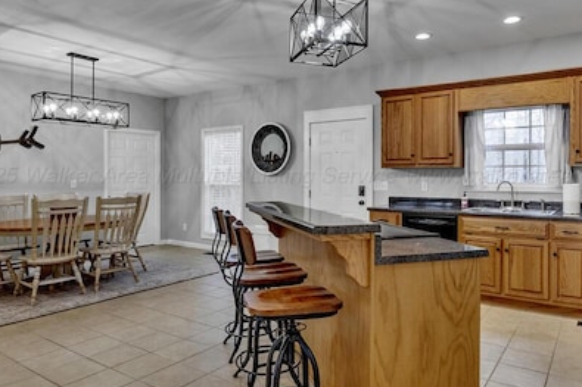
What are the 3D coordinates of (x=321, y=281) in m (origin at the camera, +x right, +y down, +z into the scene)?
(0.19, 0.52, 2.60)

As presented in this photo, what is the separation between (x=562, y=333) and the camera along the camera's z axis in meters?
3.37

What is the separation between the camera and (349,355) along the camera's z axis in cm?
217

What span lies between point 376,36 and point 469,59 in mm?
1202

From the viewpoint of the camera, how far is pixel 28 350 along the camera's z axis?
3.32 metres

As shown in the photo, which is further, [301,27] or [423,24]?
[423,24]

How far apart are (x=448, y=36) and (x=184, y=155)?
16.5 ft

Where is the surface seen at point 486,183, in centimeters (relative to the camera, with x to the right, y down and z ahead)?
(214, -12, 460)

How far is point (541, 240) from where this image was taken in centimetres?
376

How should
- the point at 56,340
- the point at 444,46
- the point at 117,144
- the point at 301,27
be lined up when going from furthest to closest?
the point at 117,144, the point at 444,46, the point at 56,340, the point at 301,27

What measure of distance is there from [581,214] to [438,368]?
2780 mm

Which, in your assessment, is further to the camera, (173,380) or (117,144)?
(117,144)

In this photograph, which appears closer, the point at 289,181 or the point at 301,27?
the point at 301,27

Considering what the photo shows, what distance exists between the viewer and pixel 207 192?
7.51 m

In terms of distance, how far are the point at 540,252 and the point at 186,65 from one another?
4531 mm

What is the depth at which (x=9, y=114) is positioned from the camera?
6.12 meters

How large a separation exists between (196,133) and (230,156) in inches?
34.4

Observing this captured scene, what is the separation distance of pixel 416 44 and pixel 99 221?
12.7ft

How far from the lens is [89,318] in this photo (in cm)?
403

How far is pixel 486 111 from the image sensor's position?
452 centimetres

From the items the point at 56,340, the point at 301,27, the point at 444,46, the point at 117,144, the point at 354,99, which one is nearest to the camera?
the point at 301,27

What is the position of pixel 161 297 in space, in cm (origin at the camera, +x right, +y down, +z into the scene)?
(-131, 106, 464)

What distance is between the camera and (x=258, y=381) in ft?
9.03
